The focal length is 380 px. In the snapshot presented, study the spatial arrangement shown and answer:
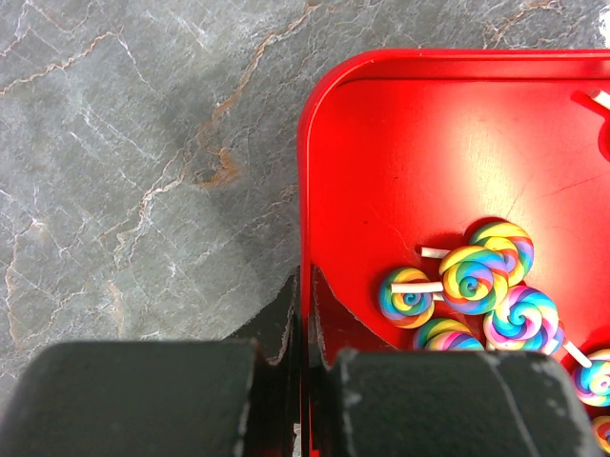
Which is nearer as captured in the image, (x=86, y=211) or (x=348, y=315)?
(x=348, y=315)

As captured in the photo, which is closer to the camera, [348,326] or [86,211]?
[348,326]

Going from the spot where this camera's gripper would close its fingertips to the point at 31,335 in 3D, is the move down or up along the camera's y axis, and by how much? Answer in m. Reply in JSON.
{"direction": "down", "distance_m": 0.029}

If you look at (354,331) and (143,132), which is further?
(143,132)

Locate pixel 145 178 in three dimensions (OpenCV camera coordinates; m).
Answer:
(-0.065, -0.020, 0.147)

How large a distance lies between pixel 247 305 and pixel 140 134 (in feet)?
0.265

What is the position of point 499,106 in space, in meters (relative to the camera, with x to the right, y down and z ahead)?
(0.068, -0.045, 0.134)

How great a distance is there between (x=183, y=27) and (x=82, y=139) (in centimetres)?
5.8

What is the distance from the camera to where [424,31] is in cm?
13.1

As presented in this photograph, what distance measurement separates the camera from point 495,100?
5.25 inches

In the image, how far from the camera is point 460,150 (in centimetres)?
13.8

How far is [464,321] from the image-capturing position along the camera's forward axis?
0.153 m

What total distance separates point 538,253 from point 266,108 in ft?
0.398

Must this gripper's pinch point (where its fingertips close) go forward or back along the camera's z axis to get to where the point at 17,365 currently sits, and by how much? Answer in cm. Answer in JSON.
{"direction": "forward", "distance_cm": 2.2}

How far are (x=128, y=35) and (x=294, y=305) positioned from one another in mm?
114

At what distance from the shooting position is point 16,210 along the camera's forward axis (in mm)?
152

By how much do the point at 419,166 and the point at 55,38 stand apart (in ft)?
0.465

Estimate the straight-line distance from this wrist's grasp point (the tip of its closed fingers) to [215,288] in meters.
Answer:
0.040

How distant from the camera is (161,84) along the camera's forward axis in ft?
0.453

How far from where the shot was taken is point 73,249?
156mm

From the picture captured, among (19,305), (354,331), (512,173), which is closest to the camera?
(354,331)

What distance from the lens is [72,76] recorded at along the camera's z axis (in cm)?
13.8

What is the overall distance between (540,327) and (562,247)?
0.108ft

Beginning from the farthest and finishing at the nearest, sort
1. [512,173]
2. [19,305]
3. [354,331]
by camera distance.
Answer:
[19,305] → [512,173] → [354,331]

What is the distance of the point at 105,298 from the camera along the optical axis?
16.1 centimetres

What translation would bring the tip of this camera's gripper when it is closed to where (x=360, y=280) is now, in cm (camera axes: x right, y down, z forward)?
(2.2, 0.2, 0.2)

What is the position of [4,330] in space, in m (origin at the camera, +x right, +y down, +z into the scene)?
(-0.138, 0.046, 0.167)
